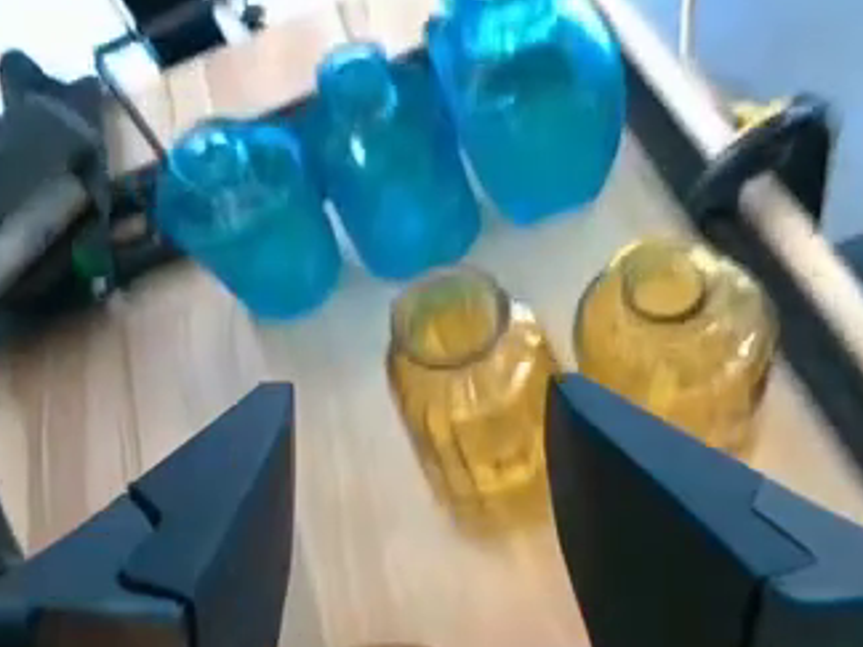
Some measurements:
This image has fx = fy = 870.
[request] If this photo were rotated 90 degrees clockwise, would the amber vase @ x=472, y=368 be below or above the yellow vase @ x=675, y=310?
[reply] above
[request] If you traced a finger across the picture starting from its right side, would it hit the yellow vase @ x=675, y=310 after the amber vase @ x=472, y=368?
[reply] no
